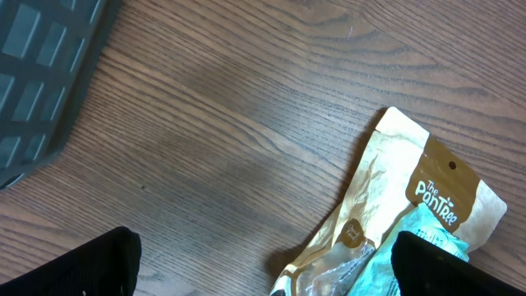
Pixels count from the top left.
Operator: What is the Euclidean distance from the gripper fingertips to the packet at column 409, row 173 (centimeters)?
Robot: 17.7 centimeters
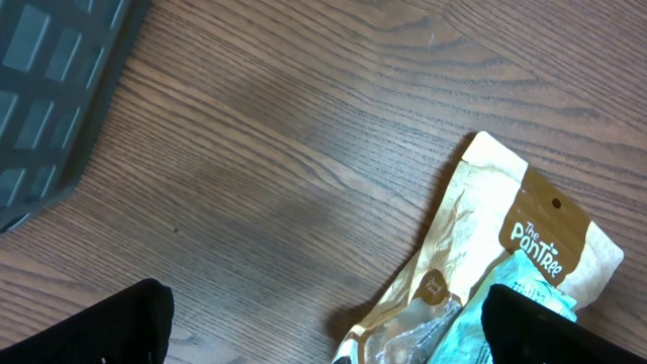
Operator: What is the Euclidean distance from the gripper fingertips to the teal packet (centimeters)?
Robot: 17.1 centimeters
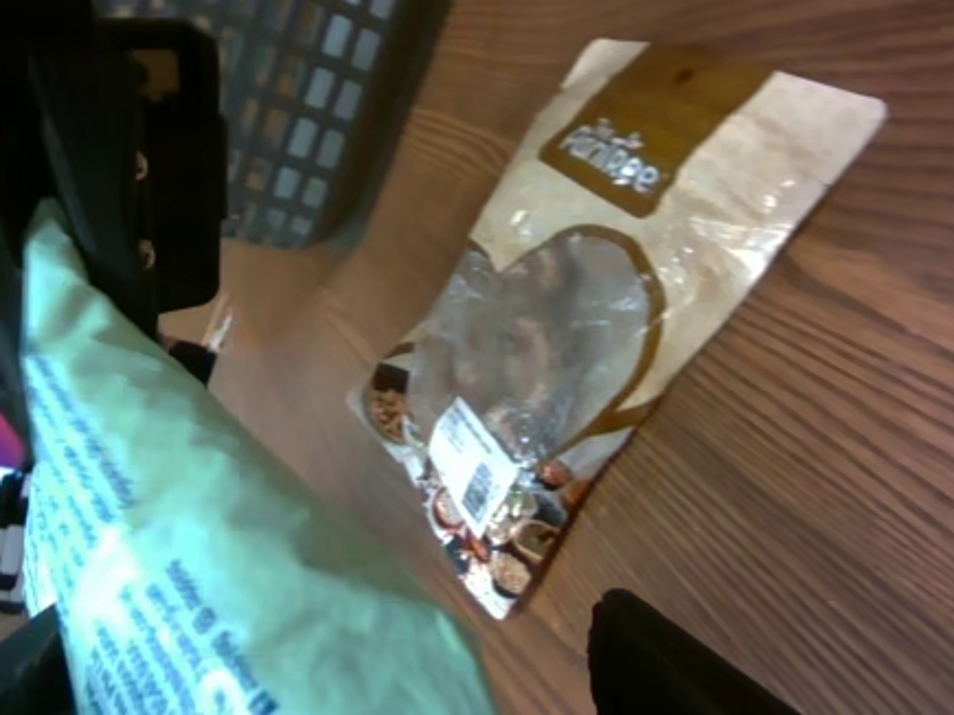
Operator: What is the Euclidean distance from the gripper fingertips to the packet at column 689, row 145 (centimeters)?
Robot: 22.1 centimeters
